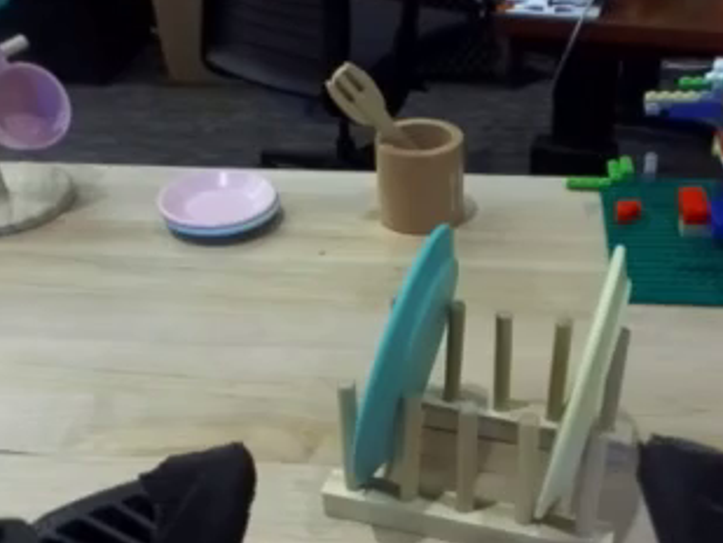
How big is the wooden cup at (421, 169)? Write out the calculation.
Actual span ≈ 7.7 cm
Edge pixels: (421, 120), (421, 232)
Span in pixels = 232 − 120 = 112 px
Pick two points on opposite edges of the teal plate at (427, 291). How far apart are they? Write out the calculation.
Actual span ≈ 10.3 cm
Edge pixels: (359, 478), (450, 235)
Span in pixels = √((450 − 359)² + (478 − 235)²) = 259 px
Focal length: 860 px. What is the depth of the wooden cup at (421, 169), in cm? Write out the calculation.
Depth = focal length × actual span ÷ span in pixels = 860 × 7.7 ÷ 112 = 59.1 cm
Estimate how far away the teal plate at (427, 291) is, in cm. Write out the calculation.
Depth = focal length × actual span ÷ span in pixels = 860 × 10.3 ÷ 259 = 34.2 cm
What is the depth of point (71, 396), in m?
0.444
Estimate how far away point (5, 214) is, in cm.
58.0
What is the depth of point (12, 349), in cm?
47.5
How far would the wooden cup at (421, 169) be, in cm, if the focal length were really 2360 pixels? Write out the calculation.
Depth = focal length × actual span ÷ span in pixels = 2360 × 7.7 ÷ 112 = 162.2 cm
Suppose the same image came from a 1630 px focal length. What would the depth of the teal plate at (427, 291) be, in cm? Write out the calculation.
Depth = focal length × actual span ÷ span in pixels = 1630 × 10.3 ÷ 259 = 64.8 cm
